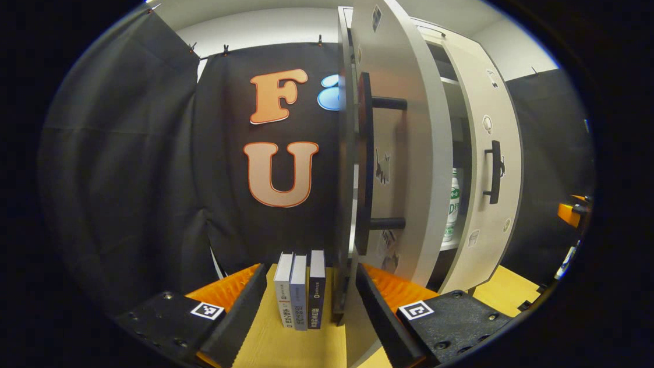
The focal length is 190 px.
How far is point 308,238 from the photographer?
2.584ft

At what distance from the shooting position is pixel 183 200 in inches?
22.77

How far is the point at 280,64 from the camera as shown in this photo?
697 mm

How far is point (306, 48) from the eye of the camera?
2.281 feet

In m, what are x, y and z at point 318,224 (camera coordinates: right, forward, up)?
(-0.036, 0.781, -0.198)

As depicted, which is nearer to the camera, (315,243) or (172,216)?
(172,216)

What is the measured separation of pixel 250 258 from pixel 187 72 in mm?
1092

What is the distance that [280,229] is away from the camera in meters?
0.778

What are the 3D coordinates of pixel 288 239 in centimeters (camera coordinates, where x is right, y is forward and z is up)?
(-16.8, 78.6, -28.4)

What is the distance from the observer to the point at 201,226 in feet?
2.139

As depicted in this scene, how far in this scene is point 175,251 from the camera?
49.5cm

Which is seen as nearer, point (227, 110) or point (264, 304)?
point (264, 304)

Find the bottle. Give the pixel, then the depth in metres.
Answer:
[452,207], 0.365 metres

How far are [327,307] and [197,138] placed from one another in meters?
0.907

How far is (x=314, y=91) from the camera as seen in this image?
0.712 metres

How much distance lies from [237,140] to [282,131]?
20.9 cm

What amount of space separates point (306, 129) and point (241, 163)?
1.055ft
